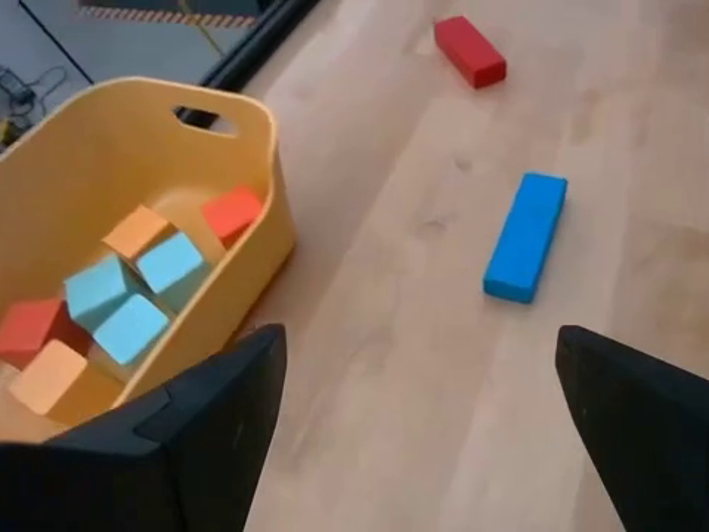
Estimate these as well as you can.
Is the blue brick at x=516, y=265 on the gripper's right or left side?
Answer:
right
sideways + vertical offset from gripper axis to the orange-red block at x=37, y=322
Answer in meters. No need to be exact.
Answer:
left: 0.18, down: 0.05
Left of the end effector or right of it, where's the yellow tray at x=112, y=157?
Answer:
left
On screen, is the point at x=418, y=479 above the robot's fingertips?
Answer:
no
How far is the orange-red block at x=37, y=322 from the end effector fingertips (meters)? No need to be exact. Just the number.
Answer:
0.22
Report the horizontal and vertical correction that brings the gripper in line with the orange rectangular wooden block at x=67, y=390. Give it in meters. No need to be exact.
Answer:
left: 0.15, down: 0.07
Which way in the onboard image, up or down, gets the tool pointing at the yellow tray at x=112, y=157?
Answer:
up
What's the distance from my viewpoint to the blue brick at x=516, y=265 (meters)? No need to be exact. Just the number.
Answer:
0.23
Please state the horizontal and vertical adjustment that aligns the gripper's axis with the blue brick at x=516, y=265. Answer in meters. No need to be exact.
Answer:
right: 0.06, down: 0.02
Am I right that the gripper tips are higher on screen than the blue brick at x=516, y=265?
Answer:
no
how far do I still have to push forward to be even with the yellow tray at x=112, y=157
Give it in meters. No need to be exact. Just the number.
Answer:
0.20
